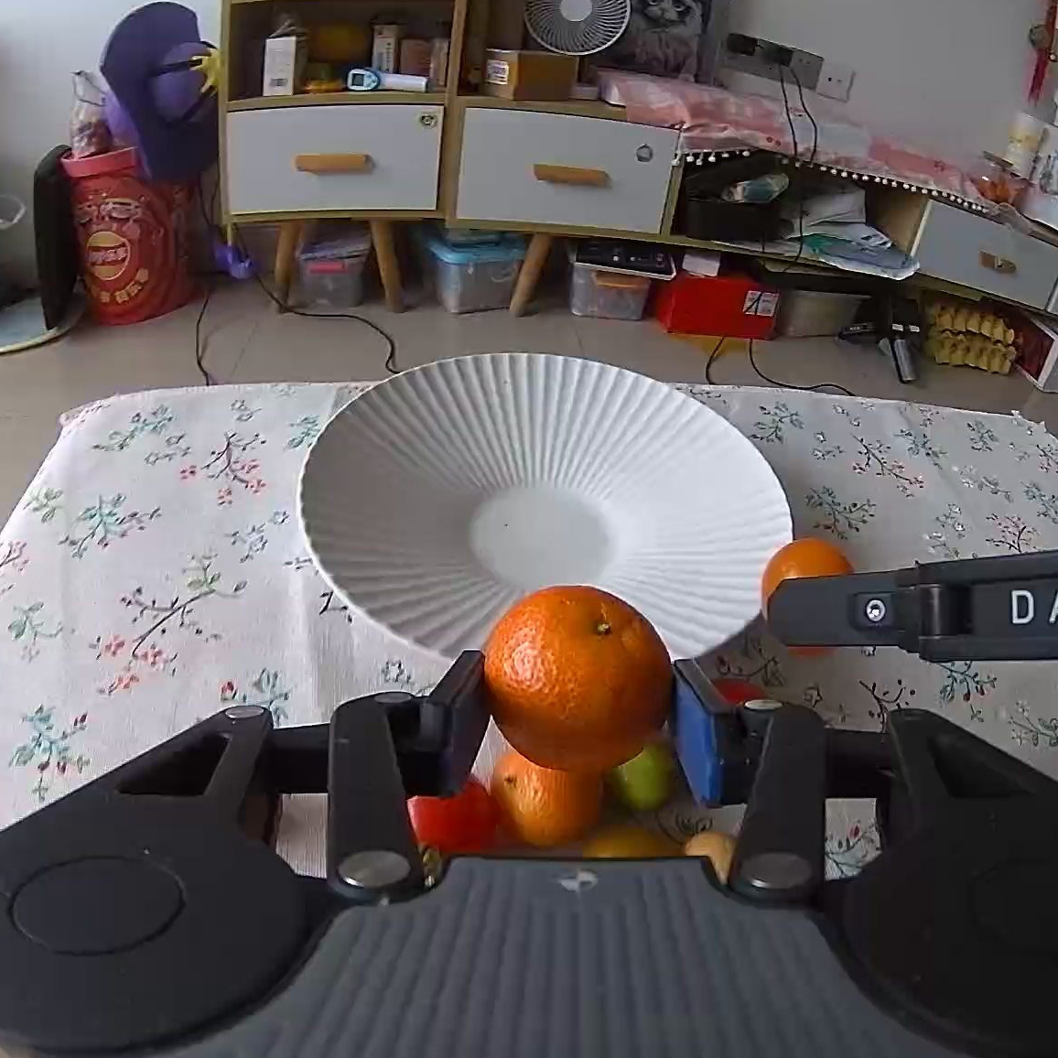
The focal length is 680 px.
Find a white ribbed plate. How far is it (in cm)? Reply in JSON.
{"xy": [544, 474], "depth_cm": 33.5}
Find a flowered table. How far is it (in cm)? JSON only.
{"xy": [141, 547], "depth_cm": 27.2}
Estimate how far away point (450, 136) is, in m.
0.945
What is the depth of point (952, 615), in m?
0.107
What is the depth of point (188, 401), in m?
0.357
